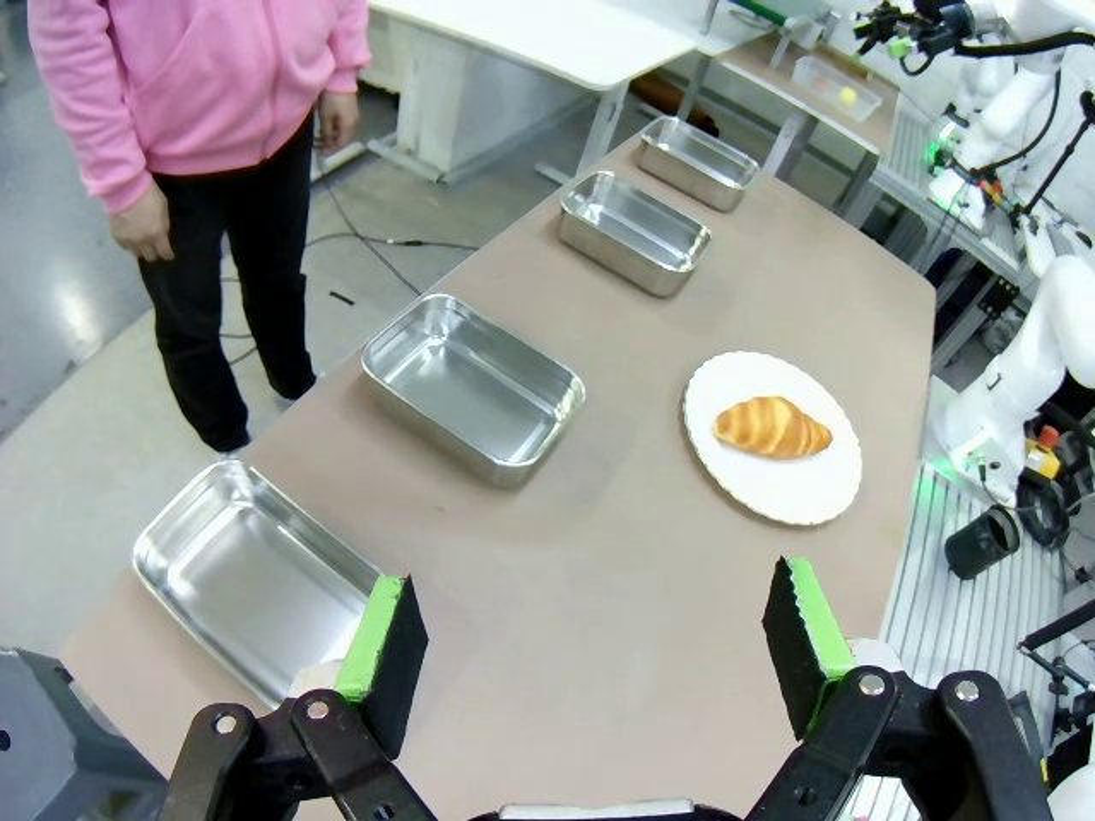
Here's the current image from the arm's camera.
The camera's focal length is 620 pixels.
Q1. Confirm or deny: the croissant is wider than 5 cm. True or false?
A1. true

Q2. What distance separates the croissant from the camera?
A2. 61.1 cm

